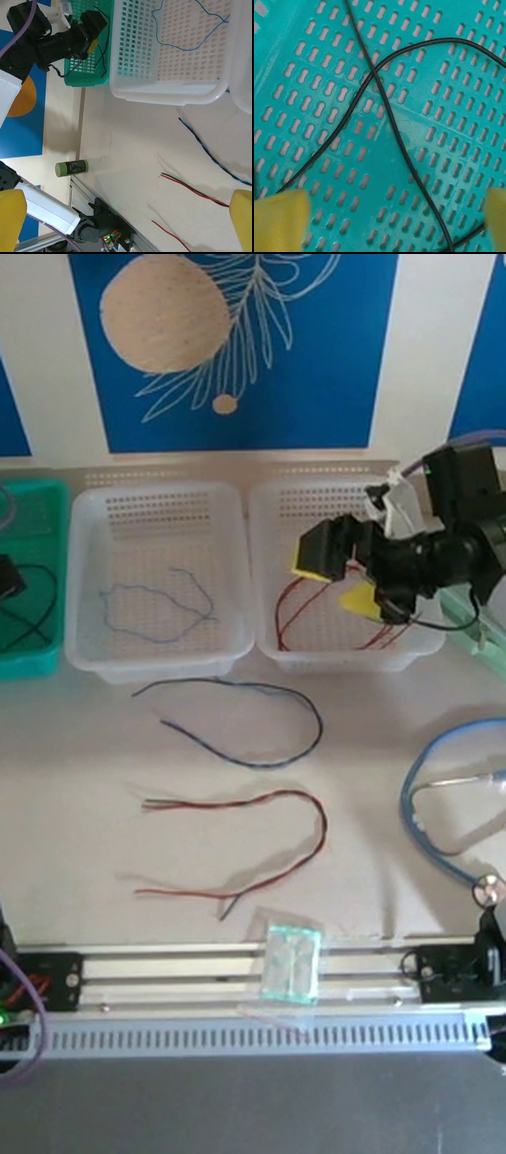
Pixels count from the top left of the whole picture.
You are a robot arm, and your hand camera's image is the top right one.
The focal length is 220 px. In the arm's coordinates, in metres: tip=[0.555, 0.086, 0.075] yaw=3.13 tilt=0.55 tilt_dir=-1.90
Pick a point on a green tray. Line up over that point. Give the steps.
Green tray: at (475, 36)
Spot straight below the gripper: (382, 178)
Offset right in the picture ≈ 0.066 m
Offset up in the picture ≈ 0.096 m
Picture right, in the arm's axes = (cos(yaw), sin(yaw)) = (cos(3.13), sin(3.13)) = (-1.000, 0.012)
Picture up, in the arm's axes = (-sin(yaw), cos(yaw)) = (-0.012, -1.000)
Move = offset right × picture right + offset up × picture up = 0.066 × (-1.000, 0.012) + 0.096 × (-0.012, -1.000) = (-0.067, -0.095) m
New position = tip + move = (0.555, 0.086) + (-0.067, -0.095) = (0.488, -0.009) m
Distance to move = √((-0.067)² + (-0.095)²) = 0.116 m
Lined up to begin with (within 0.02 m)? 0.116 ≥ 0.02, so no
